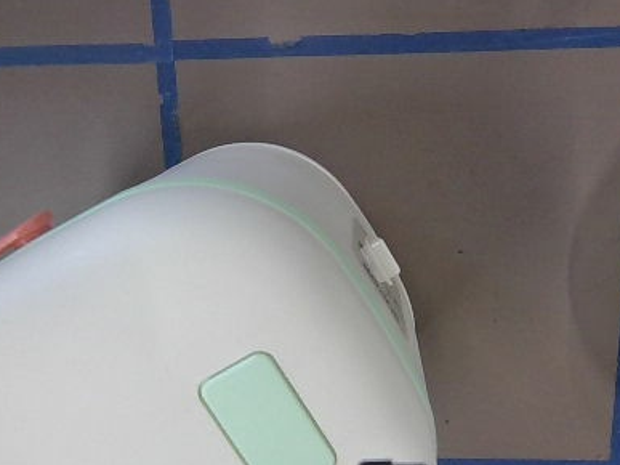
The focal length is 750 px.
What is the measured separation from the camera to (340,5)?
14.51 inches

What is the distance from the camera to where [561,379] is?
0.406 meters

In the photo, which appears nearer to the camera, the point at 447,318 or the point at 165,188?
the point at 165,188

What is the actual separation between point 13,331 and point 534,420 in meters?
0.295

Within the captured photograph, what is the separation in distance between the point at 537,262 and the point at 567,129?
0.233 ft

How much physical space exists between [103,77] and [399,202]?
167 mm

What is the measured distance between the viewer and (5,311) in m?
0.229

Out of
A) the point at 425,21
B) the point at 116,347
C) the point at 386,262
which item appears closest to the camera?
the point at 116,347

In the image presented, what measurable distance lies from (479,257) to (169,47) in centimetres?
19.4

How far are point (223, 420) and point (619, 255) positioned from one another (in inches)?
9.89

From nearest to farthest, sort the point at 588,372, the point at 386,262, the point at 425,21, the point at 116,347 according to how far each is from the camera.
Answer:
1. the point at 116,347
2. the point at 386,262
3. the point at 425,21
4. the point at 588,372

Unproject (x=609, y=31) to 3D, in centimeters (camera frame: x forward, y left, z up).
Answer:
(35.8, -14.6, 9.8)

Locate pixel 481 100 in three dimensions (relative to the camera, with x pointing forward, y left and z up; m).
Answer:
(0.373, -0.086, 0.066)

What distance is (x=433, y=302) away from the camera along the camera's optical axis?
40.2 cm

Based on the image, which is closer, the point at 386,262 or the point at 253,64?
the point at 386,262

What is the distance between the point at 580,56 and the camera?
362mm

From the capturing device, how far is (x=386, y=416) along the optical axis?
23.1 centimetres

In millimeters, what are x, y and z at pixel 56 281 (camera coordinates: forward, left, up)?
(228, 76, -15)

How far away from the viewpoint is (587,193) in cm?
37.9

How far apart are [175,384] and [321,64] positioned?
0.674 ft

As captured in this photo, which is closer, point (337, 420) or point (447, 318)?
point (337, 420)

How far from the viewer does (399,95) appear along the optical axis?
1.234 feet

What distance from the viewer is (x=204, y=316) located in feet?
0.725
